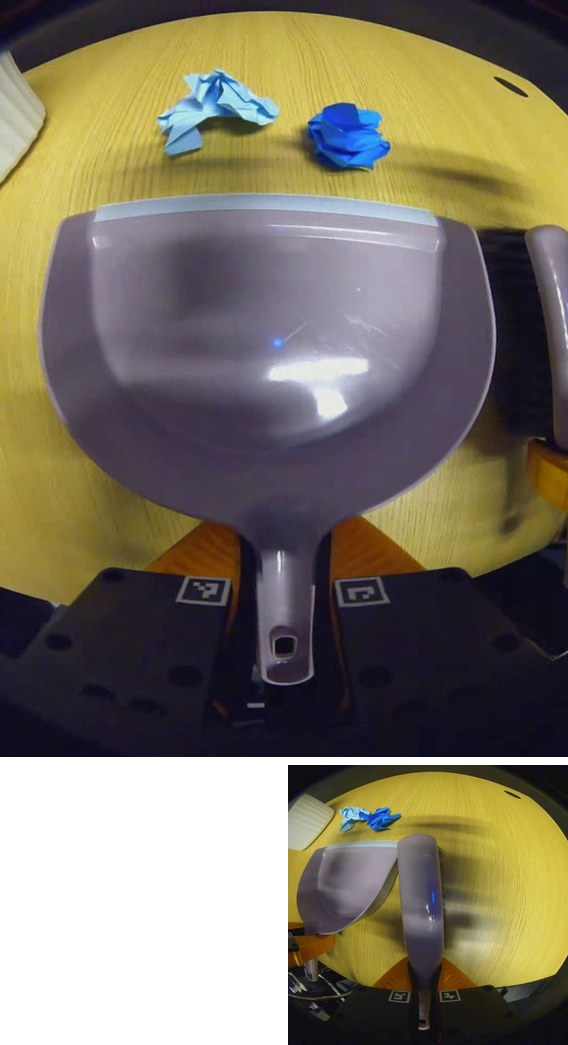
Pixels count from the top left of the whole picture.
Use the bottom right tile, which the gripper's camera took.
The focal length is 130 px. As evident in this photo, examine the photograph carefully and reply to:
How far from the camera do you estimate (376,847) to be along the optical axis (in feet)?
0.543

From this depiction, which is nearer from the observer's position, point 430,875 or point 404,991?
point 404,991

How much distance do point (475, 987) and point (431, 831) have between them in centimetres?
20.9

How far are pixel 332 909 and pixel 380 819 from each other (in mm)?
196

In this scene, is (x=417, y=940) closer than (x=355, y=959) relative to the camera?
Yes

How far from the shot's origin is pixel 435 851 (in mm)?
102

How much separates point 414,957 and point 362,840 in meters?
0.228

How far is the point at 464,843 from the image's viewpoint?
0.480 feet

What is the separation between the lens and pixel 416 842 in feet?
0.310

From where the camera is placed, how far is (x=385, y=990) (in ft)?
0.210

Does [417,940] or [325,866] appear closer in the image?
[417,940]

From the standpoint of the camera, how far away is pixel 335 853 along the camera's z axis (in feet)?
0.576

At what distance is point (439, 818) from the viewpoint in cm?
15.1

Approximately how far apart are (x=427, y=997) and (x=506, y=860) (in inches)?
8.39

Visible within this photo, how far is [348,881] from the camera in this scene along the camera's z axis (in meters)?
0.175

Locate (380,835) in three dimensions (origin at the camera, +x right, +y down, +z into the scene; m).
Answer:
(-0.078, -0.135, 0.167)

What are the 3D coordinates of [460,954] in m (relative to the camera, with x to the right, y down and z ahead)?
(0.045, 0.075, 0.152)
